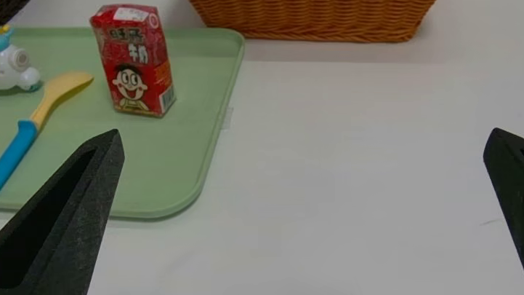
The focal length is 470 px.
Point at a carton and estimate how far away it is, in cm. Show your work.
Position in the image: (132, 60)
Edge pixels: (120, 4), (151, 115)
Size in pixels = √((151 - 120)² + (115 - 4)²) = 115 px
Real size ≈ 9.3 cm
Distance from the camera = focal length × real size / size in pixels = 470 × 9.3 / 115 = 38.0 cm
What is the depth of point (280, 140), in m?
0.39
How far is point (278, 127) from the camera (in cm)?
40.0
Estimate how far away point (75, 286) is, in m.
0.09
